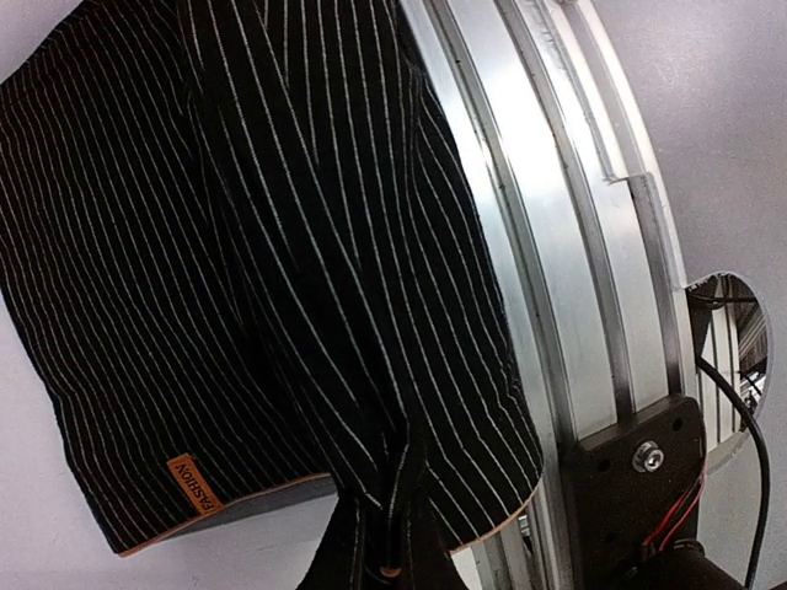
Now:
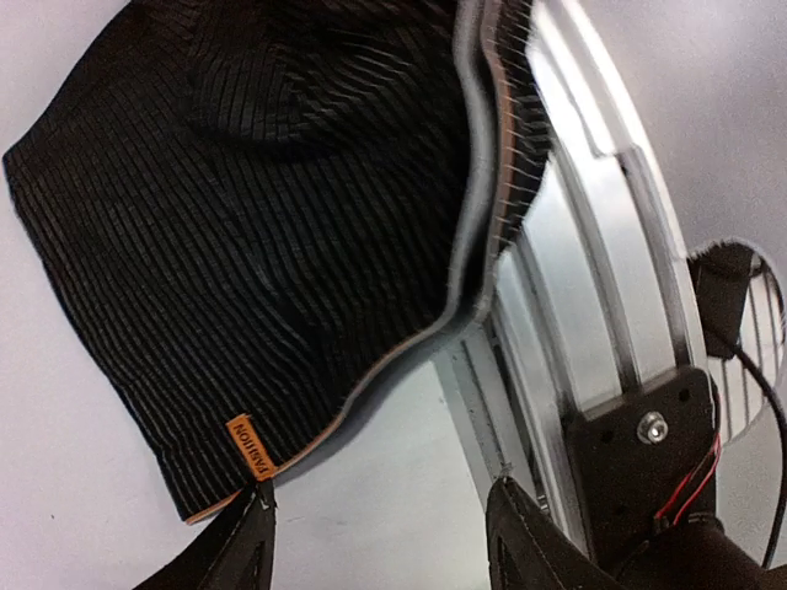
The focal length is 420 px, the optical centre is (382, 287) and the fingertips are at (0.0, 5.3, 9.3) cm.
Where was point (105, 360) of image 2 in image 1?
[44, 365]
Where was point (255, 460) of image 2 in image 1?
[198, 497]
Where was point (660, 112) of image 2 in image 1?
[670, 140]
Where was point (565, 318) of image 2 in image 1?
[567, 340]
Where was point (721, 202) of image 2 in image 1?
[720, 234]
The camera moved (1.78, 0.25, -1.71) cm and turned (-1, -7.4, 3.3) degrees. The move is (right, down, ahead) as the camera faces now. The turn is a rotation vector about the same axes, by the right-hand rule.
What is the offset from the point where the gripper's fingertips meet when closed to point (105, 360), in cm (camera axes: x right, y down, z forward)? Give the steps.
Match in image 1: (44, 365)
Lens distortion: too large to triangulate
Depth: about 17.0 cm
Right of the camera: about -13.4 cm
Down from the camera: about 3.5 cm
From the fingertips = (right, down, depth) - fingertips = (-13.4, 3.5, 17.0) - (0.0, 5.3, 9.3) = (-13.4, -1.8, 7.7) cm
Between the fingers? no
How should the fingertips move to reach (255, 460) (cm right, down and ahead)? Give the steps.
Match in image 1: (198, 497)
Lens distortion: too large to triangulate
Depth: about 16.0 cm
Right of the camera: about -5.3 cm
Down from the camera: about 7.2 cm
From the fingertips = (right, down, depth) - fingertips = (-5.3, 7.2, 16.0) - (0.0, 5.3, 9.3) = (-5.3, 1.9, 6.7) cm
Between the fingers? no
